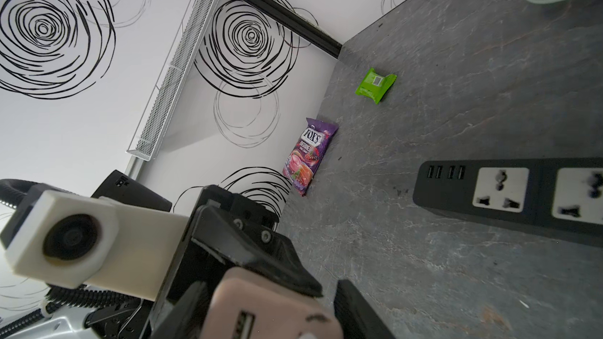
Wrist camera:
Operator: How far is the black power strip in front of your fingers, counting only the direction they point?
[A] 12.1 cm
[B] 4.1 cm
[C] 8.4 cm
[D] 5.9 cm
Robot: C
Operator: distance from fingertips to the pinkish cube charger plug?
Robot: 2.7 cm
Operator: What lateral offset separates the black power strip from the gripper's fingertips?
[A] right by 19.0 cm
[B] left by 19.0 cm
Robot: A
